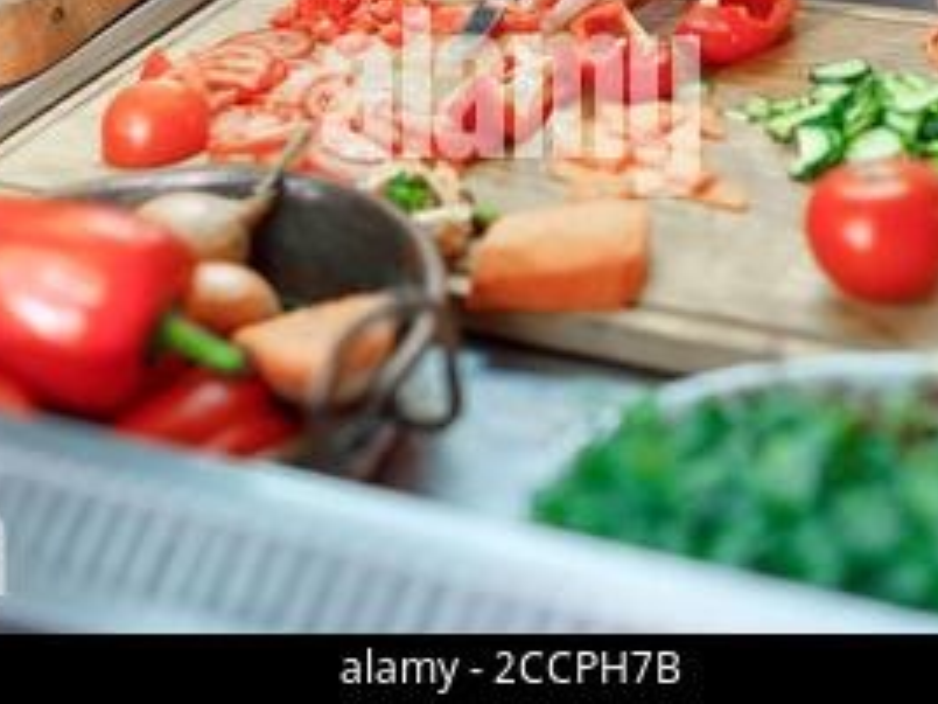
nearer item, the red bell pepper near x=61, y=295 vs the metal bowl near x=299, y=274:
red bell pepper
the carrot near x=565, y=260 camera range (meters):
1.47
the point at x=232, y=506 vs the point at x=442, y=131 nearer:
point at x=232, y=506
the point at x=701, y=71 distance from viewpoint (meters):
1.76
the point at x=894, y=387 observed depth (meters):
1.28
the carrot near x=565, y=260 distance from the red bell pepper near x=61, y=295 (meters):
0.30
